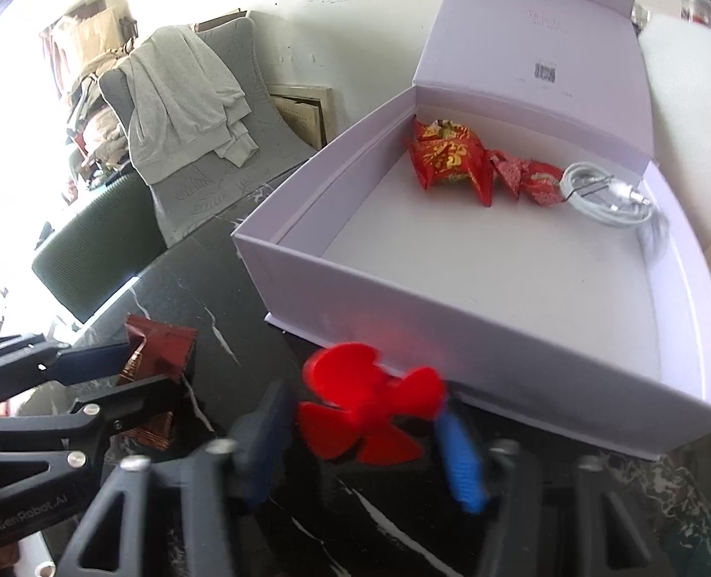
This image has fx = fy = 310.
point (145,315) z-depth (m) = 0.166
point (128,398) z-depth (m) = 0.096
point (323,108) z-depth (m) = 0.761
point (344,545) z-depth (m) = 0.088
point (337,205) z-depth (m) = 0.173
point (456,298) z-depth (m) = 0.152
